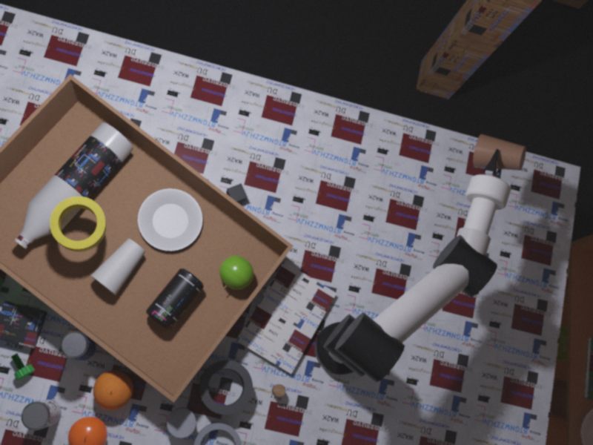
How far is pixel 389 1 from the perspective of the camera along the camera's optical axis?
263.7cm

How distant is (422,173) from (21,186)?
924mm

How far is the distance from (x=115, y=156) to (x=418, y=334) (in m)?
0.789

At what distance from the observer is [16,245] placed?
1502 mm

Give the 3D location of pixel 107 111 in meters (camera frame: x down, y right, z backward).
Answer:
(-0.241, -0.411, -1.513)

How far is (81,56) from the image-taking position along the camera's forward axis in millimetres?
1622

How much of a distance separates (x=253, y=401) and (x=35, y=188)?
67.0 cm

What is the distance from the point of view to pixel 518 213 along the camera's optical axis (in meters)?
1.711

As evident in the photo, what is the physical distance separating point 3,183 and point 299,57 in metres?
1.300

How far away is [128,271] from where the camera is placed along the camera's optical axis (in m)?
1.481

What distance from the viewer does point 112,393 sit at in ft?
4.591

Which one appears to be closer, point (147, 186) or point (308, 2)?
point (147, 186)

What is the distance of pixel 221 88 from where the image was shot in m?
1.660

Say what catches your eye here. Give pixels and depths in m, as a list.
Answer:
- cylinder [279, 390]: 1.493 m
- bolt [21, 367]: 1.428 m
- block [237, 193]: 1.572 m

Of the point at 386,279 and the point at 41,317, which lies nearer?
the point at 41,317

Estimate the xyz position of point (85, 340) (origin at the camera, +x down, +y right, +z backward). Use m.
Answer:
(0.229, -0.411, -1.357)

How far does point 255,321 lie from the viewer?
5.031 feet

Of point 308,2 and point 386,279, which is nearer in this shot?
point 386,279
